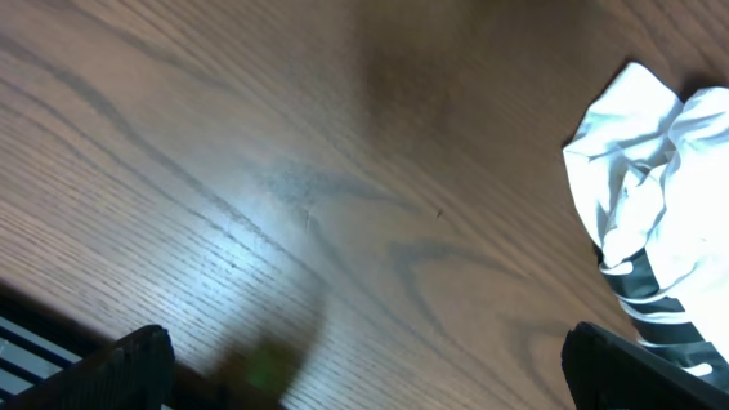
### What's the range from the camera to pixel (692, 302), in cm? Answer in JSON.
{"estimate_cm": 30.4}

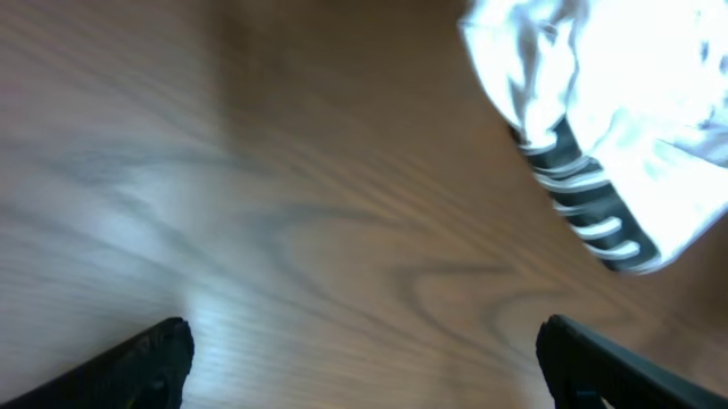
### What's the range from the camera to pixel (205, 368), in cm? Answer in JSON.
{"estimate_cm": 25.2}

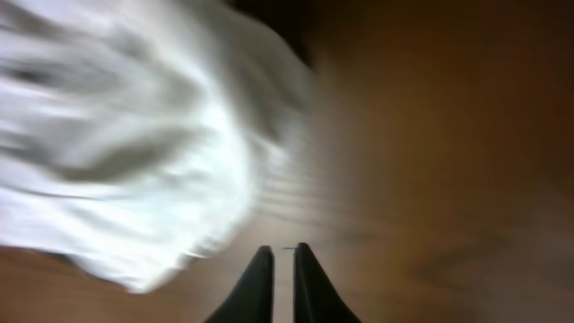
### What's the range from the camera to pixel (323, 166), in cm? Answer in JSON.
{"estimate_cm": 17.0}

